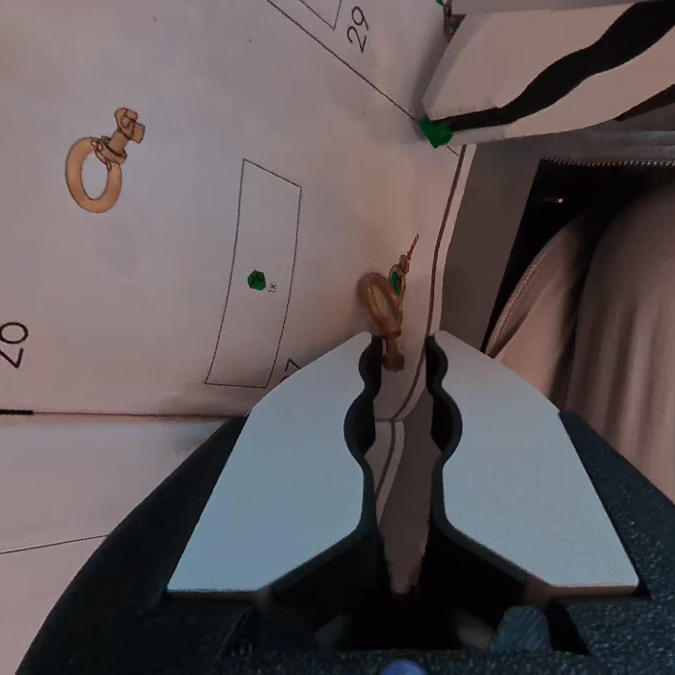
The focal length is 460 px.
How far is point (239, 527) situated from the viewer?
0.073 m

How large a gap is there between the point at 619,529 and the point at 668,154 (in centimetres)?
23.0

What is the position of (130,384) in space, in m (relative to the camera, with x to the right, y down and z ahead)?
(-0.046, 0.011, 0.113)

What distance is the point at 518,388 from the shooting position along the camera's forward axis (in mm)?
97

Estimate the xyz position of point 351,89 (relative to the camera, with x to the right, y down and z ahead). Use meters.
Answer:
(0.005, -0.068, 0.134)

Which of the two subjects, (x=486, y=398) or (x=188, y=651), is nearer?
(x=188, y=651)

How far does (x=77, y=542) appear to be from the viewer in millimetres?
112

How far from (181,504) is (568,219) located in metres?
0.260

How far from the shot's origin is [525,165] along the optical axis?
0.196 meters

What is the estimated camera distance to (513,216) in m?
0.198

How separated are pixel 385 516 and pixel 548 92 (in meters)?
0.158

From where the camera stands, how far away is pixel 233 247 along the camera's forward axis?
4.78 inches

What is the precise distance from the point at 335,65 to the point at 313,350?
0.077 metres

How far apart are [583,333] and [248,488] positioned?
0.220m

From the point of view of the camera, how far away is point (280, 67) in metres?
0.120

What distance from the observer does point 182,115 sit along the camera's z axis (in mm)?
109

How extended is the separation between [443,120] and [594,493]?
0.359ft

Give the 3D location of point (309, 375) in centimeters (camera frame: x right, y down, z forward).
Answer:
(-0.6, 0.9, 10.9)

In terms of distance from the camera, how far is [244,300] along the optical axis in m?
0.126
